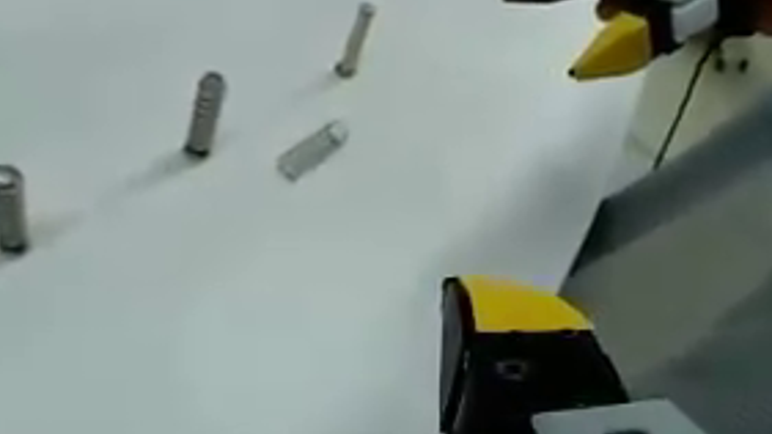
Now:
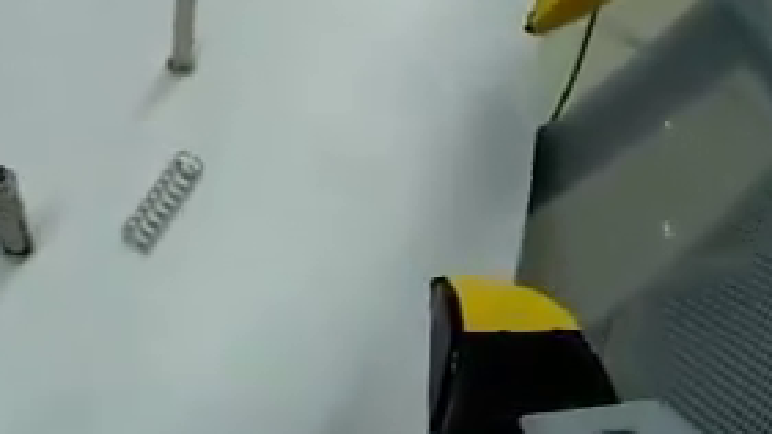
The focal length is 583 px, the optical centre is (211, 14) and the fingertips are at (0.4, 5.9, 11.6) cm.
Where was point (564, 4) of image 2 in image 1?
[598, 60]
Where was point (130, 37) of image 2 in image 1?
[304, 40]
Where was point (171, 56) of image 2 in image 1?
[340, 62]
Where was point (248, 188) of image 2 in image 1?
[375, 163]
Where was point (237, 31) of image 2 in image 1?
[396, 60]
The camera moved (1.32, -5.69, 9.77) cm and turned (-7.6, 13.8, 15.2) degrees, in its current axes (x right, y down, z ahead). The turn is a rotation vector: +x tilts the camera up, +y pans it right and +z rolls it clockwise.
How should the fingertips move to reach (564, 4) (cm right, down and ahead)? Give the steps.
Same point in image 1: (598, 60)
Lens distortion: too large to triangulate
Estimated depth ≈ 18.2 cm
Right of the camera ≈ 12.7 cm
Down from the camera ≈ -0.4 cm
Offset = (right, down, depth) − fingertips = (12.7, -0.4, 18.2) − (0.4, 5.9, 11.6) = (12.3, -6.3, 6.6) cm
Is that point where the fingertips would close? no
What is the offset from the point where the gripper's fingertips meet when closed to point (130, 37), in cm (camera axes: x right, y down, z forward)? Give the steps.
Same point in image 1: (304, 40)
Lens distortion: small
Without the rotation = (304, 40) rotated by (7.6, -13.8, -15.2) degrees = (158, -43)
Shift in y = -43 − 37 = -80 px
Pixels from centre = -43 − 14 = -57 px
Depth = (focal length × move down − pixels from centre × move ahead) ÷ shift = (583 × (-5.69) − (-57) × 9.77) ÷ (-80) = (-3317.27 − (-556.89)) ÷ (-80) = -2760.38 ÷ (-80) = 34.5 cm
Right of the camera = (x − centre x) × depth ÷ focal length = (130 − 211) × 34.5 ÷ 583 = -4.8 cm
Down from the camera = (y − centre y) × depth ÷ focal length = (37 − 14) × 34.5 ÷ 583 = 1.4 cm
Offset = (right, down, depth) − fingertips = (-4.8, 1.4, 34.5) − (0.4, 5.9, 11.6) = (-5.2, -4.5, 22.9) cm
Is that point where the fingertips would close? no
